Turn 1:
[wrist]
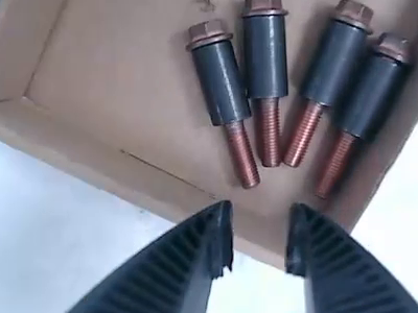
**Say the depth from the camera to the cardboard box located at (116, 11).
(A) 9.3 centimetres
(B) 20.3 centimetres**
(B)

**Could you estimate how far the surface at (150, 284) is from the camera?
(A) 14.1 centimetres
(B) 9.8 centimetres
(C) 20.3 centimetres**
(B)

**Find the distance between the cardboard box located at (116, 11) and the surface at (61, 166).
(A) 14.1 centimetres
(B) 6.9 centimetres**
(B)

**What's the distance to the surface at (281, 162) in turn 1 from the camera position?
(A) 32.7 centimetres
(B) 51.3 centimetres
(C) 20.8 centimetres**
(C)

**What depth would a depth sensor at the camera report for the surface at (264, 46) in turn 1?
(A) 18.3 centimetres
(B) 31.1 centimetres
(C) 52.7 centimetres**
(A)

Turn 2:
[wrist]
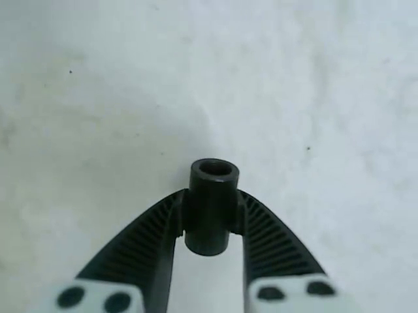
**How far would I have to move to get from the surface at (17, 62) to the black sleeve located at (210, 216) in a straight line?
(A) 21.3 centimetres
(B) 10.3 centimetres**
(B)

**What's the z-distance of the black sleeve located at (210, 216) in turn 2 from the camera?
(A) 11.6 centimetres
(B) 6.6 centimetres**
(A)

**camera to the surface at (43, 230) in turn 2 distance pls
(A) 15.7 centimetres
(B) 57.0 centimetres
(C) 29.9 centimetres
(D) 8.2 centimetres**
(A)

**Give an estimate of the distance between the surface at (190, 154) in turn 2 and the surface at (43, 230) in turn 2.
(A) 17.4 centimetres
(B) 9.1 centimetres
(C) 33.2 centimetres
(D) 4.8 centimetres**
(B)

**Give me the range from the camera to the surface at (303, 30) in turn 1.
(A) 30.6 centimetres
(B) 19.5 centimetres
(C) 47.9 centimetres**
(B)

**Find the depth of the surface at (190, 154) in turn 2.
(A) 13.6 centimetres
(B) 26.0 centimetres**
(A)

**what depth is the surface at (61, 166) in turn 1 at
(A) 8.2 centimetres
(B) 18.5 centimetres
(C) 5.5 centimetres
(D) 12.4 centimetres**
(B)

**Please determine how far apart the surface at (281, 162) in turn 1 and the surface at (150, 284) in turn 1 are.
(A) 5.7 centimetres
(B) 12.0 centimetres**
(B)

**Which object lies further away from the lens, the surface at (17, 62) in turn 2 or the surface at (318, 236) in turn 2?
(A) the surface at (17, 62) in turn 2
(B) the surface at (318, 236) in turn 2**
(B)

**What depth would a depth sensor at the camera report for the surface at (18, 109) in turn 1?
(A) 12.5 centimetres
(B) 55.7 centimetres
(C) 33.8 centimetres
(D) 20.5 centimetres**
(D)

